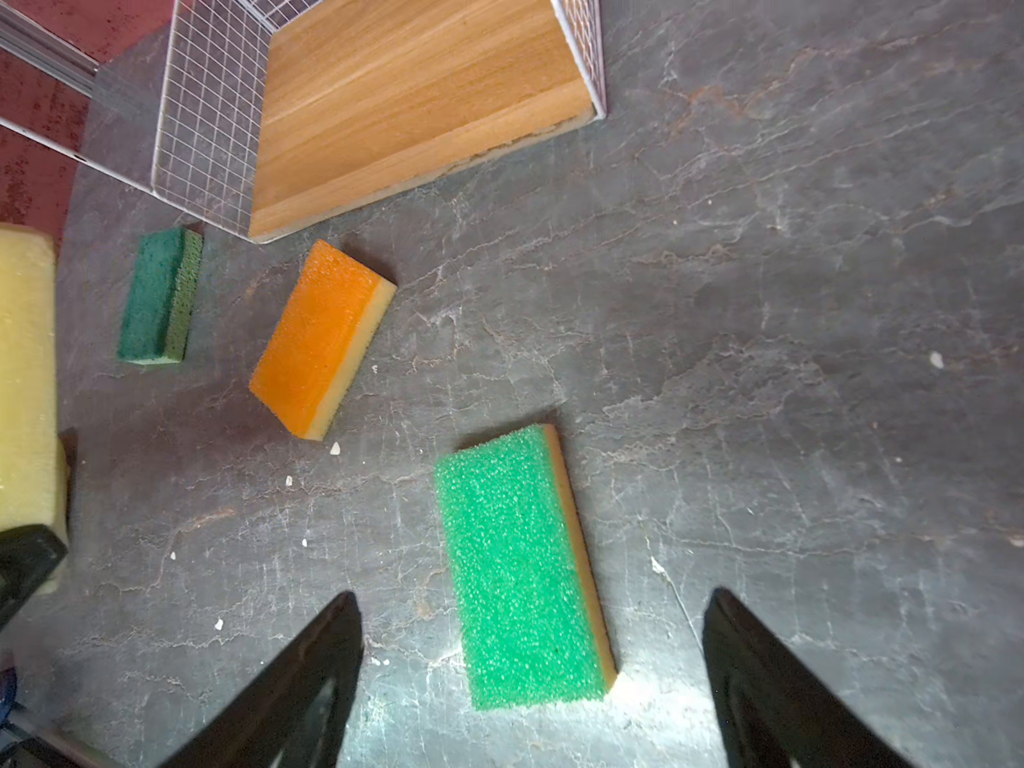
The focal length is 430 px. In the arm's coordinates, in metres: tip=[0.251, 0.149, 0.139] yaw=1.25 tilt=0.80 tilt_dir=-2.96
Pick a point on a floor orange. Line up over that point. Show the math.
Floor orange: at (319, 340)
Spot straight below the gripper: (641, 539)
Gap right in the picture ≈ -0.202 m
Gap up in the picture ≈ 0.112 m
Picture right, in the arm's axes = (cos(yaw), sin(yaw)) = (cos(1.25), sin(1.25)) = (0.315, 0.949)
Picture up, in the arm's axes = (-sin(yaw), cos(yaw)) = (-0.949, 0.315)
Move = gap right × picture right + gap up × picture up = -0.202 × (0.315, 0.949) + 0.112 × (-0.949, 0.315) = (-0.170, -0.156) m
Target = tip + move = (0.251, 0.149) + (-0.170, -0.156) = (0.081, -0.007) m
Distance to move = √((-0.170)² + (-0.156)²) = 0.231 m
Lined up before the move (within 0.02 m)? 0.231 ≥ 0.02, so no
